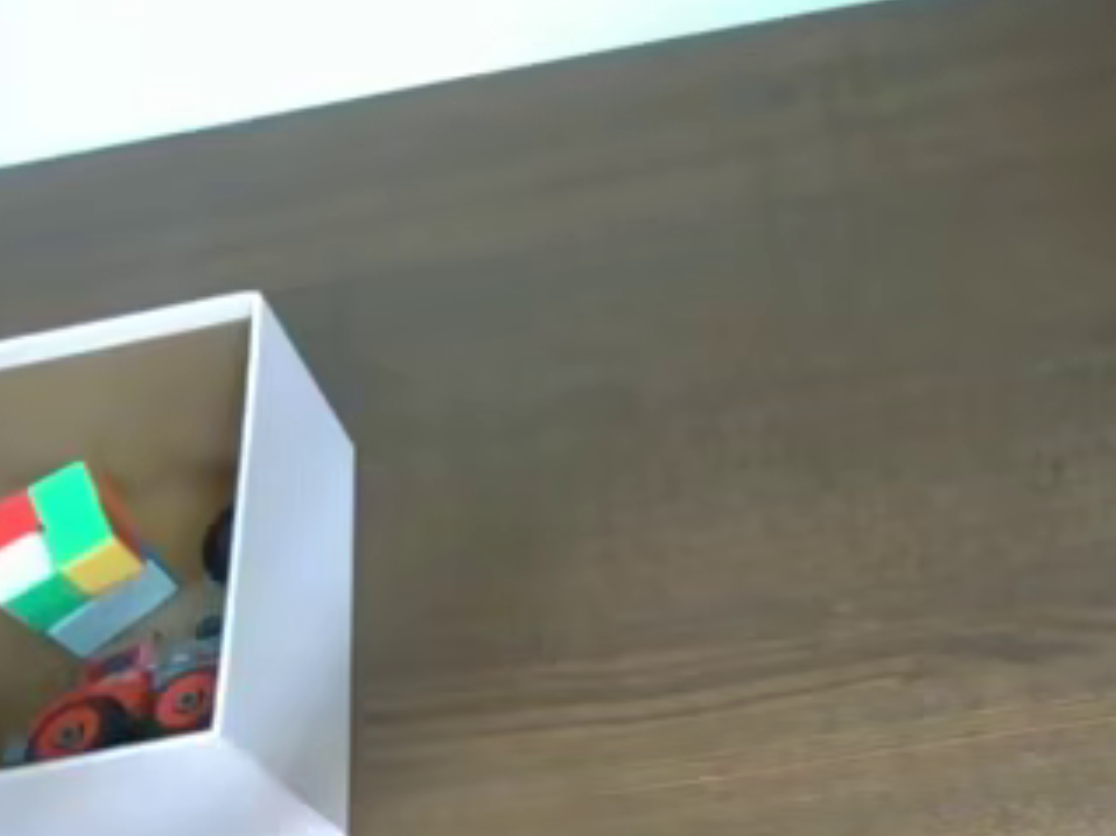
Operator: Give your best guess for how wide the multicoloured cube at x=57, y=550 is. I need it in centimeters.
Robot: Probably around 5.5 centimetres.
Operator: What's the camera depth reading for the multicoloured cube at x=57, y=550? I need it in centimeters.
Robot: Somewhere near 44.7 centimetres.
